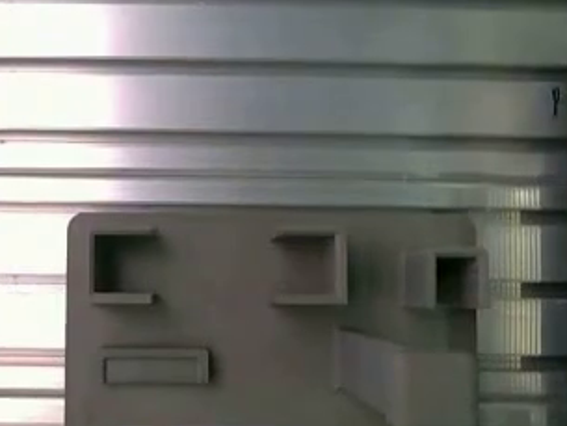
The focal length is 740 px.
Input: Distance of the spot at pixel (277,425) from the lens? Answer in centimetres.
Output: 38.6 cm.
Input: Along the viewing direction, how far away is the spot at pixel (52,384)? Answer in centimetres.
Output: Looks like 38.2 cm.
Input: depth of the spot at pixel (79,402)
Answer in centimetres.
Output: That's 37.5 cm.
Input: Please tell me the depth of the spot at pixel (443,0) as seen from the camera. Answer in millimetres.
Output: Maybe 430 mm.
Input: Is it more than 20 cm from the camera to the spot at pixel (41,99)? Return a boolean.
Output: True
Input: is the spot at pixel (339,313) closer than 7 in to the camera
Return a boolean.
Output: False
